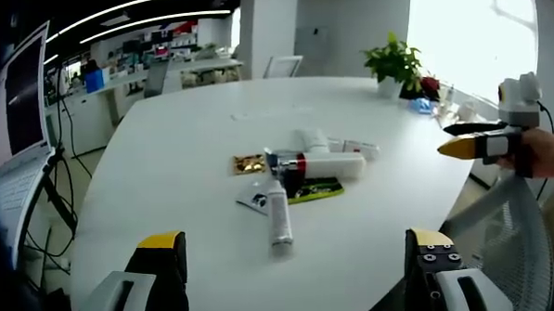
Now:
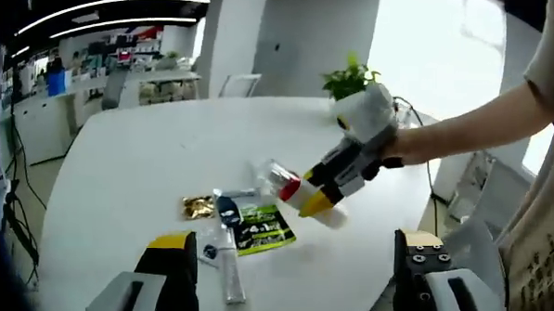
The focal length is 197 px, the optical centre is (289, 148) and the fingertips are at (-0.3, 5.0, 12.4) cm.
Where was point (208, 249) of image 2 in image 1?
[258, 197]
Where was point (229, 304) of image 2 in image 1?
[275, 244]
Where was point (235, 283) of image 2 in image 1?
[283, 225]
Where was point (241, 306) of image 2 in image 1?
[287, 248]
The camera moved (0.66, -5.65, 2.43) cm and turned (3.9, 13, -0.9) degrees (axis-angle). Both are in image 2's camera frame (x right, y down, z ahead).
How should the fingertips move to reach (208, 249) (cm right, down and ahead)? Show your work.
In image 1: (258, 197)
Lens distortion: too large to triangulate
Depth ≈ 25.6 cm
Right of the camera ≈ -12.5 cm
Down from the camera ≈ 15.4 cm
From the fingertips = (right, down, depth) - fingertips = (-12.5, 15.4, 25.6) - (-0.3, 5.0, 12.4) = (-12.2, 10.4, 13.2) cm
Is that point where the fingertips would close? no
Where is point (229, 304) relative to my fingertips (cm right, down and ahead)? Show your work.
In image 1: (275, 244)
Lens distortion: too large to triangulate
Depth ≈ 17.1 cm
Right of the camera ≈ -7.1 cm
Down from the camera ≈ 18.3 cm
From the fingertips = (right, down, depth) - fingertips = (-7.1, 18.3, 17.1) - (-0.3, 5.0, 12.4) = (-6.8, 13.3, 4.7) cm
Is that point where the fingertips would close? no
